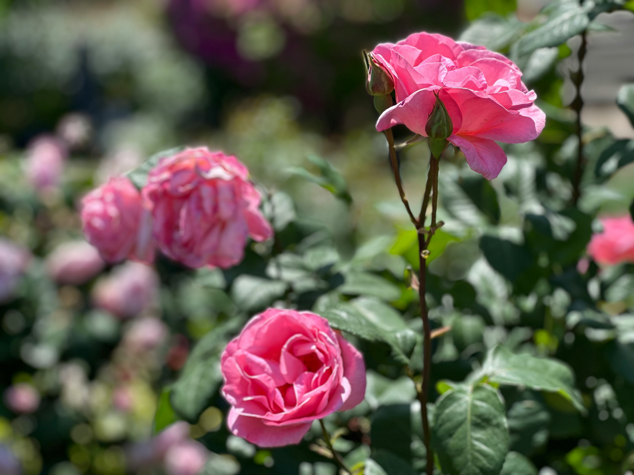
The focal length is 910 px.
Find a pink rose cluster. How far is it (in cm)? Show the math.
Pixel: (178, 212)
Edge pixels: (83, 221), (258, 204)
Span in the image = sqrt((258 - 83)^2 + (221 - 204)^2) = 176 px
Real span: about 11.8 cm
Distance = focal length * real span / span in the image = 910 * 11.8 / 176 = 61.0 cm
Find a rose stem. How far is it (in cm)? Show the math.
Pixel: (579, 126)
Edge pixels: (576, 203), (584, 30)
Span in the image = sqrt((584 - 576)^2 + (203 - 30)^2) = 173 px
Real span: about 12.8 cm
Distance = focal length * real span / span in the image = 910 * 12.8 / 173 = 67.3 cm
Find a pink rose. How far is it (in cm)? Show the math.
Pixel: (463, 95)
Edge pixels: (375, 47), (535, 137)
Span in the image = sqrt((535 - 375)^2 + (137 - 47)^2) = 184 px
Real span: about 9.6 cm
Distance = focal length * real span / span in the image = 910 * 9.6 / 184 = 47.5 cm
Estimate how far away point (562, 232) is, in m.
0.614
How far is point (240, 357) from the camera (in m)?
0.514
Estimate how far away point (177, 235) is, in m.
0.609
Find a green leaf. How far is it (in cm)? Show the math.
Pixel: (529, 373)
Edge pixels: (485, 361), (580, 394)
Span in the image = sqrt((580 - 485)^2 + (394 - 361)^2) = 101 px
Real span: about 6.2 cm
Distance = focal length * real span / span in the image = 910 * 6.2 / 101 = 55.9 cm
